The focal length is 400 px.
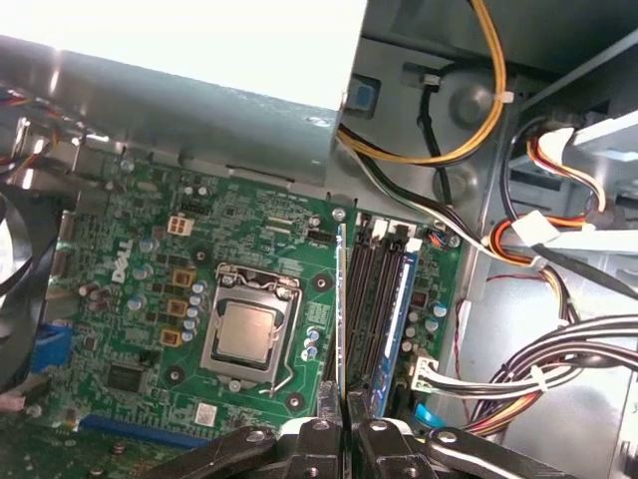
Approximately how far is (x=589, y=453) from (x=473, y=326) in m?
0.126

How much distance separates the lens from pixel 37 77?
135 millimetres

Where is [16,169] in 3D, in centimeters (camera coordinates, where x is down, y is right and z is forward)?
(-3.8, -15.1, 19.6)

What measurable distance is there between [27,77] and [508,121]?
25.2cm

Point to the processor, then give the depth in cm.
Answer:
(245, 332), 23.6 cm

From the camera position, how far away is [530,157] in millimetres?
204

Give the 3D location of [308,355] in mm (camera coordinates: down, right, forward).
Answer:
(68, -6, 242)

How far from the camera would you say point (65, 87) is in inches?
5.54

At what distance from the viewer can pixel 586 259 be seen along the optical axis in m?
0.199

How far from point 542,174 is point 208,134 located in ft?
0.663

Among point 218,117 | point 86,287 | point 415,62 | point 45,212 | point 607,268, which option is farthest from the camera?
point 415,62

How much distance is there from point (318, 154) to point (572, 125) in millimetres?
122

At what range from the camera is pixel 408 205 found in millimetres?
237

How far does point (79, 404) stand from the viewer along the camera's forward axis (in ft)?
0.789

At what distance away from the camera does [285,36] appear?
9.9cm

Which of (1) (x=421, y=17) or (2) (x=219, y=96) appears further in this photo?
(1) (x=421, y=17)

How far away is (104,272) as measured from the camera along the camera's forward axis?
0.241 m

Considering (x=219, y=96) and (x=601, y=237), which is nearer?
(x=219, y=96)
